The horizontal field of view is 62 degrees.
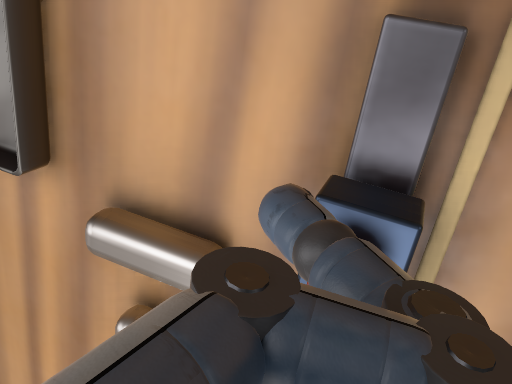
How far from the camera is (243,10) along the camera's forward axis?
17.7cm

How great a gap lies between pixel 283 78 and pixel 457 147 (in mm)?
75

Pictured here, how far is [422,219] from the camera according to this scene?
147 mm

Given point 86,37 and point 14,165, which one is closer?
point 86,37

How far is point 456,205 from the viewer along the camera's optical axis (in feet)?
0.553

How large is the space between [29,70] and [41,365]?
235 mm

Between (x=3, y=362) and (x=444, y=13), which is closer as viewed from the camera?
(x=444, y=13)

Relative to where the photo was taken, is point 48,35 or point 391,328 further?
point 48,35

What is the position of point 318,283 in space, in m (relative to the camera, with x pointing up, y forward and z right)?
(-0.022, 0.100, 0.015)

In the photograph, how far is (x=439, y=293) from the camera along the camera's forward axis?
0.086m

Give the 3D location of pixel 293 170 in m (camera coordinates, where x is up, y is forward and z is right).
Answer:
(0.010, 0.193, 0.017)

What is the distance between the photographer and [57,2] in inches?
8.25

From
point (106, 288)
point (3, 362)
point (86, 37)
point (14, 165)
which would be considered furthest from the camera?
point (3, 362)

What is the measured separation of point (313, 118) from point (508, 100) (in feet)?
0.236

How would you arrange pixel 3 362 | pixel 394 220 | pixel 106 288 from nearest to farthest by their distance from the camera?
pixel 394 220, pixel 106 288, pixel 3 362

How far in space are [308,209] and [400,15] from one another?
8.1cm

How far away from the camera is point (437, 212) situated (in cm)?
17.5

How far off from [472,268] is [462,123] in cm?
6.2

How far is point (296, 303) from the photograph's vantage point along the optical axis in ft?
0.209

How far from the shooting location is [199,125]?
8.02 inches

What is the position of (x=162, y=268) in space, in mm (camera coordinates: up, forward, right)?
(-38, 210, -46)

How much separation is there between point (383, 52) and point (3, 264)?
29.1 centimetres

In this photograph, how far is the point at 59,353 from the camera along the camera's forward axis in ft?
1.040
